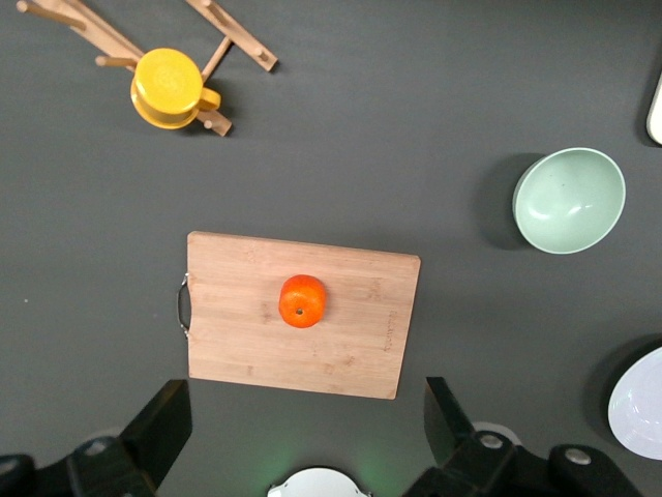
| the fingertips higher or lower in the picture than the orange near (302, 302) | lower |
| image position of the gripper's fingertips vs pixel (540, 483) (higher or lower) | higher |
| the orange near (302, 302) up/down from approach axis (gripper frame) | down by 3.6 cm |
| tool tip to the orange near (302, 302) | 36.7 cm |
